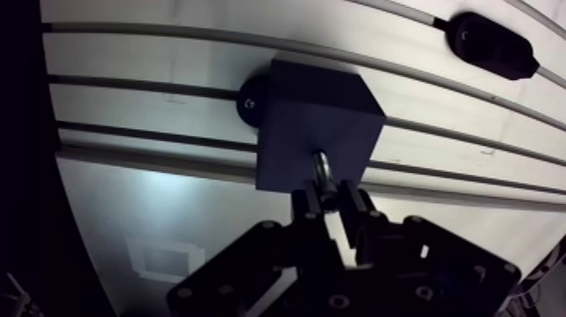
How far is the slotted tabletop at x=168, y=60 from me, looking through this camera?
9.5 inches

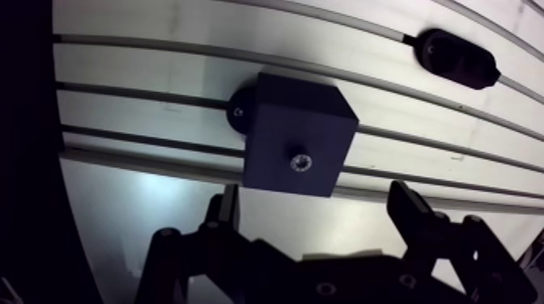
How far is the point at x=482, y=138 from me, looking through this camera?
12.1 inches

